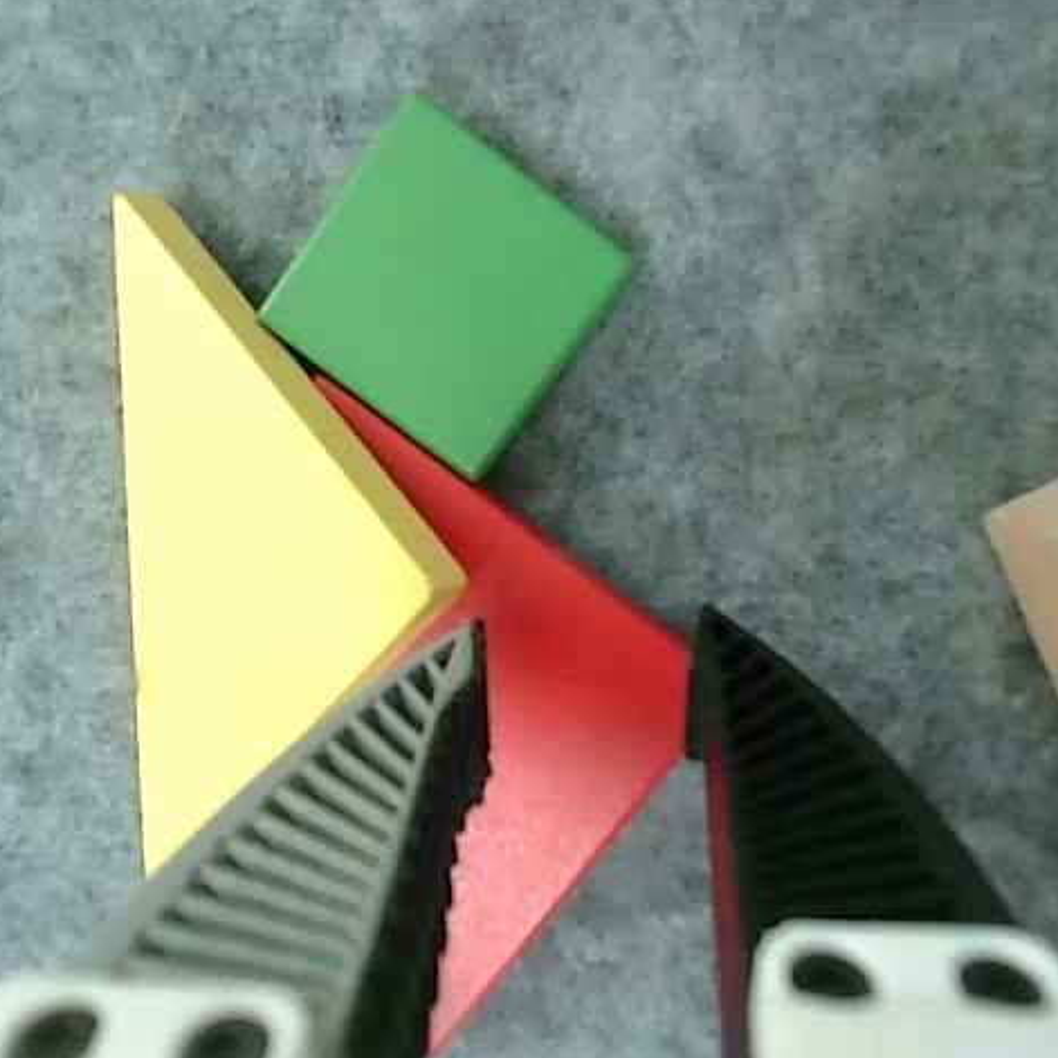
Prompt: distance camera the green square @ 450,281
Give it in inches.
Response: 5.0

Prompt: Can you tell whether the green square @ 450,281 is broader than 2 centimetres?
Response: yes

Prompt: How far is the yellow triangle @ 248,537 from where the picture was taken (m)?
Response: 0.128

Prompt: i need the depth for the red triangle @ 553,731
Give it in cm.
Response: 13.3

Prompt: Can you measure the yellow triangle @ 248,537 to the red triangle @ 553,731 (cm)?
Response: 4.6

